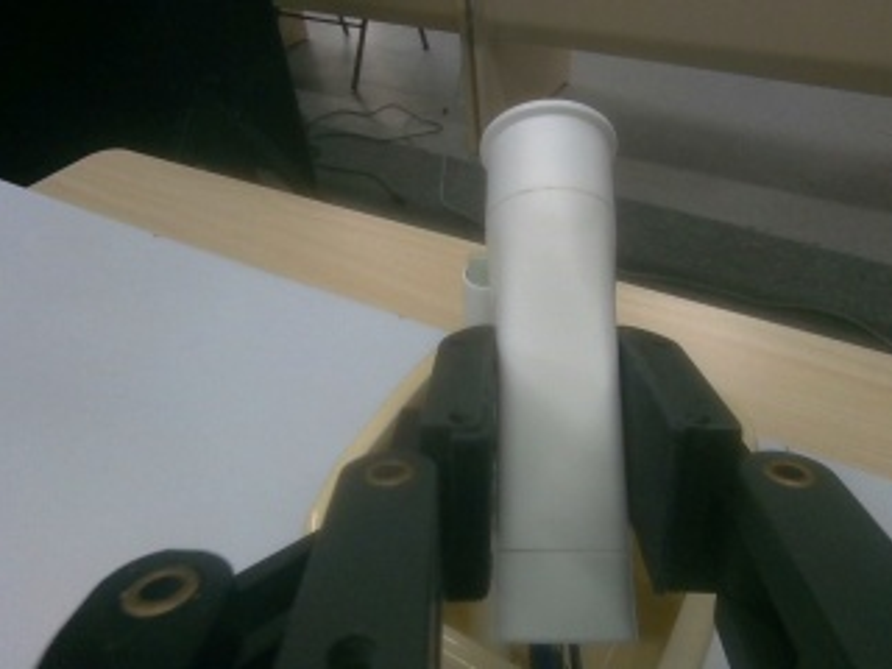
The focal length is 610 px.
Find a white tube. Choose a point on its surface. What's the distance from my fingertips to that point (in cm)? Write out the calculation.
Where the fingertips would meet: pixel (546, 370), depth ≈ 11.2 cm
White tube: pixel (561, 556), depth ≈ 8.5 cm
Ahead = object depth - fingertip depth = 8.5 - 11.2 = -2.7 cm
Right of the fingertips ≈ 0.0 cm
Down from the fingertips ≈ 2.4 cm
Distance = sqrt(ahead^2 + right^2 + down^2) = sqrt((-2.7)^2 + 0.0^2 + 2.4^2) = 3.6 cm
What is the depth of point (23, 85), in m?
1.05
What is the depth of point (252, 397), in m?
0.30
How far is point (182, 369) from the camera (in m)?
0.32
